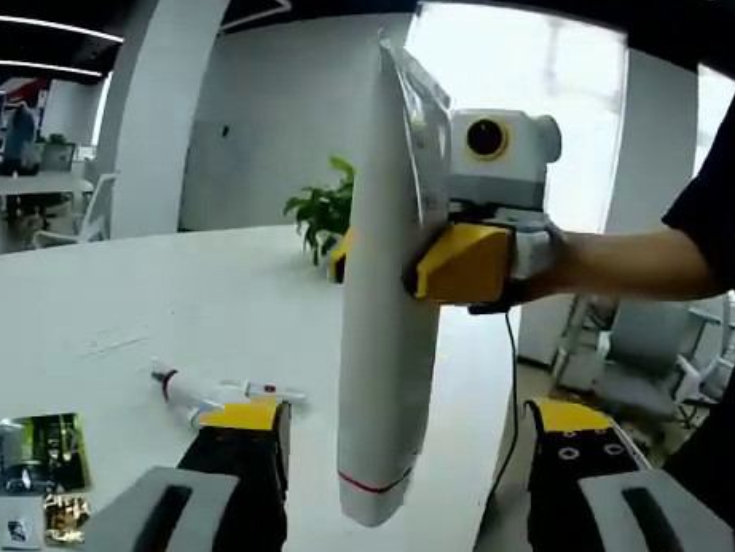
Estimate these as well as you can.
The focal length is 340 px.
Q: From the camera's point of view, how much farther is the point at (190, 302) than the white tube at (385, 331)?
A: approximately 56.8 cm
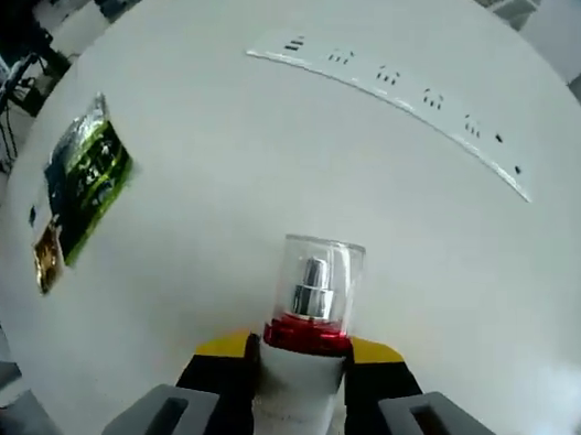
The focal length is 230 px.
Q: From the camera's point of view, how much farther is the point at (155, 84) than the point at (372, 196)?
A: approximately 3.3 cm
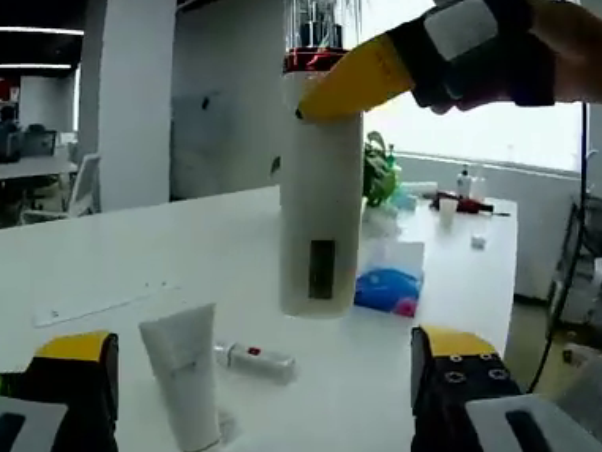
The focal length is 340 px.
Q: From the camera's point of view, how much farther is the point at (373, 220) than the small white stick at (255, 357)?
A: approximately 68.5 cm
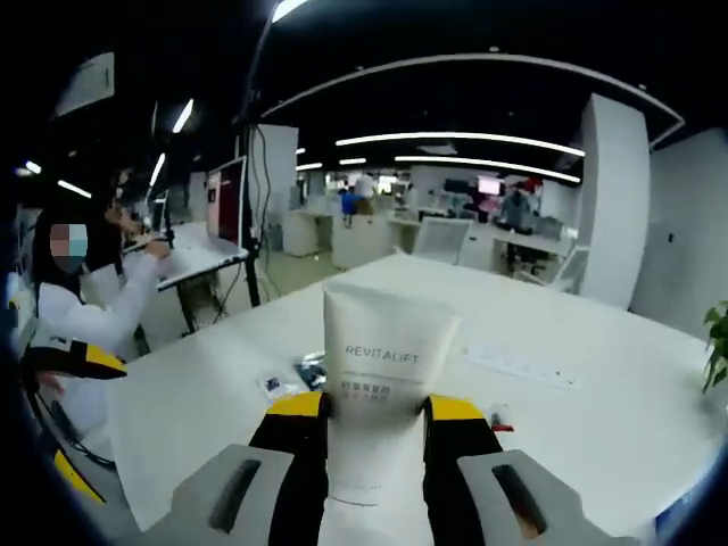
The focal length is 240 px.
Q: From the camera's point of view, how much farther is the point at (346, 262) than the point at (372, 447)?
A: approximately 298.4 cm
